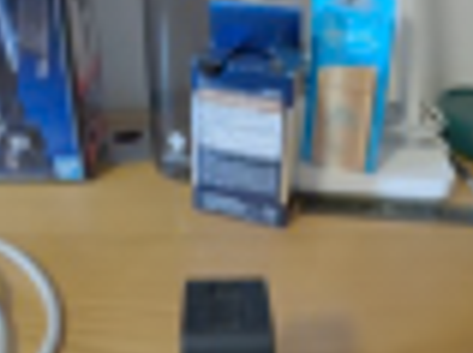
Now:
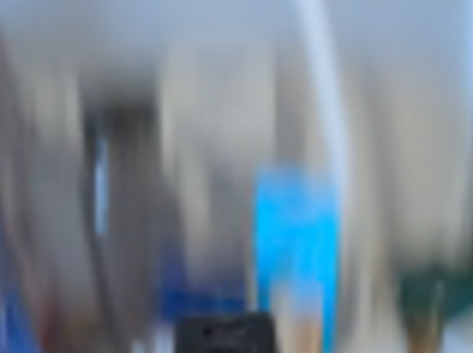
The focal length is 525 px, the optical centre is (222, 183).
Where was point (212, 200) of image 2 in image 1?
hidden
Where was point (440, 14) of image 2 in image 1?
out of view
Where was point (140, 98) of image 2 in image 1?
out of view
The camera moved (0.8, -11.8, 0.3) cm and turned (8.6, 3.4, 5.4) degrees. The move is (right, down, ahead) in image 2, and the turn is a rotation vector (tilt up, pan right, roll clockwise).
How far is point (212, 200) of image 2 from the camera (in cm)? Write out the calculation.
In image 1: hidden, so can't triangulate
Depth by eye: about 50.9 cm
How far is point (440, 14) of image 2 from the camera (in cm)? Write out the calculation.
In image 1: out of view, so can't triangulate
Depth by eye: about 48.3 cm
